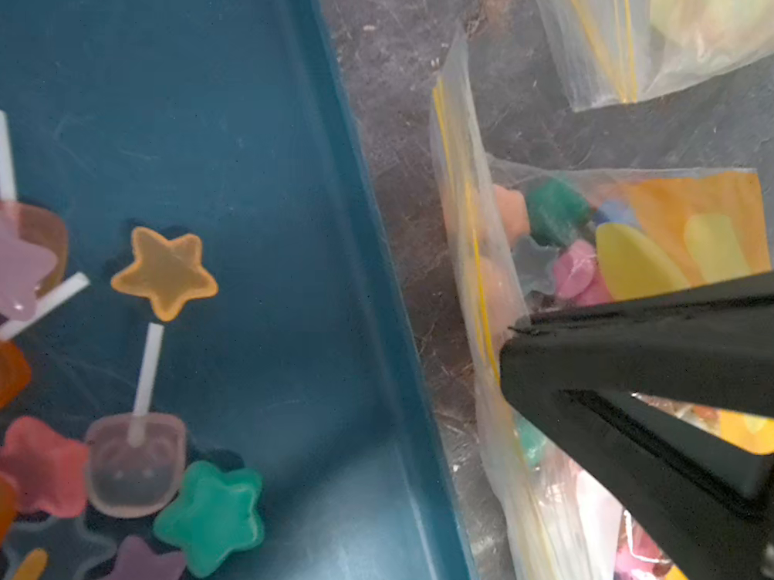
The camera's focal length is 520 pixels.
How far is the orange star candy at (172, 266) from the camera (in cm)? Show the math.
Real span ≈ 2.2 cm
Edges: (154, 311), (187, 233)
Apparent span = √((187 - 154)² + (311 - 233)²) = 85 px
Depth = focal length × real span / apparent span = 520 × 2.2 / 85 = 13.5 cm
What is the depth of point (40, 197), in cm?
12.8
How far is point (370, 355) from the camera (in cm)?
16.4
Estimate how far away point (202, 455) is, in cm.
14.0
